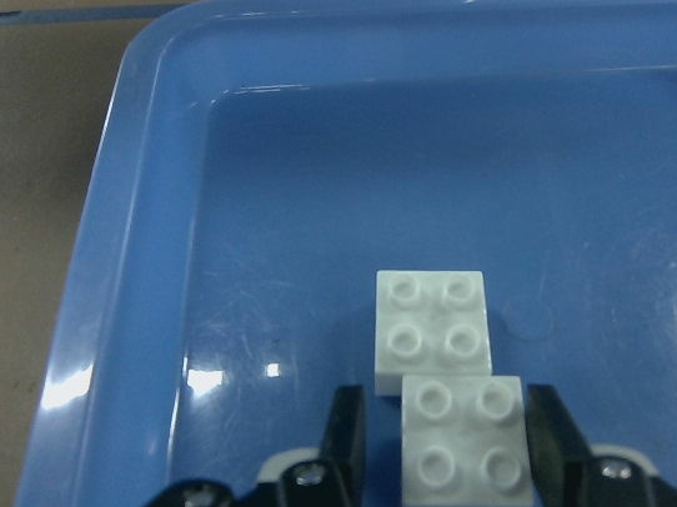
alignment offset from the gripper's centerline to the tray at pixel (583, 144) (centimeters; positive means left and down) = (-6, -8)
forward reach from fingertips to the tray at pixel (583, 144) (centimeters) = 8
